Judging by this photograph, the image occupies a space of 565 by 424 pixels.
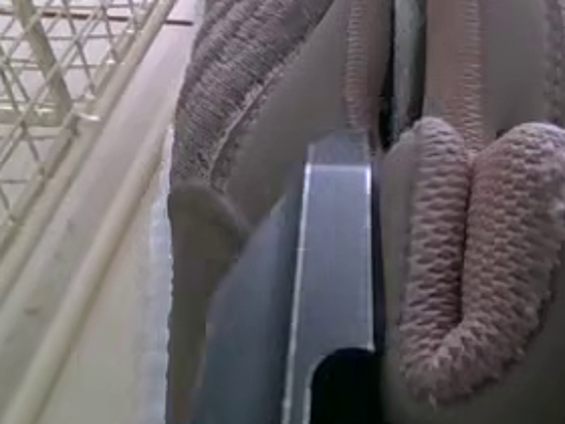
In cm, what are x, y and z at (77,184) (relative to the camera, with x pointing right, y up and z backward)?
(-5.2, 0.8, -20.5)

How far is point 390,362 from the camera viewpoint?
62mm

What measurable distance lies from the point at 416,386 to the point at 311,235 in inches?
0.65

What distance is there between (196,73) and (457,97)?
0.168ft

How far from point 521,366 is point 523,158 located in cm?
1.8

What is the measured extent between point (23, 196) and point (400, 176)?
0.137 m

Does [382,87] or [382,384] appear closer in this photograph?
[382,384]

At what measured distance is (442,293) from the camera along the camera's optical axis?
0.064 metres

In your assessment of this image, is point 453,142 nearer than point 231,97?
Yes

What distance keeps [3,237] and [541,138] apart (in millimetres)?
147

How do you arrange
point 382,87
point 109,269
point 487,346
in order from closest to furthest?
point 487,346
point 382,87
point 109,269

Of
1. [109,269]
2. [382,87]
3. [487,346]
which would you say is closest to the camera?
[487,346]

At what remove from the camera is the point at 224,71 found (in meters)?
0.119

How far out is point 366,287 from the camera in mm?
64

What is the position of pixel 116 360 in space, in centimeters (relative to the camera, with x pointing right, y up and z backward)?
(-3.5, -3.1, -17.2)

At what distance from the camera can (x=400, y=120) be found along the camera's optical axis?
9.6cm

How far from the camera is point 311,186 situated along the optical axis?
0.078 m

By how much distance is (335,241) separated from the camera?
69 millimetres

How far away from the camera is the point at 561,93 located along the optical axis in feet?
0.323

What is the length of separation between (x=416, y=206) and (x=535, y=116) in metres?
0.033

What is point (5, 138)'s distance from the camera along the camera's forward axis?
211 millimetres

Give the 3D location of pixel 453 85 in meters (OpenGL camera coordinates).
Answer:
(0.019, 0.014, -0.087)

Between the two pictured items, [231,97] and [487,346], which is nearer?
[487,346]
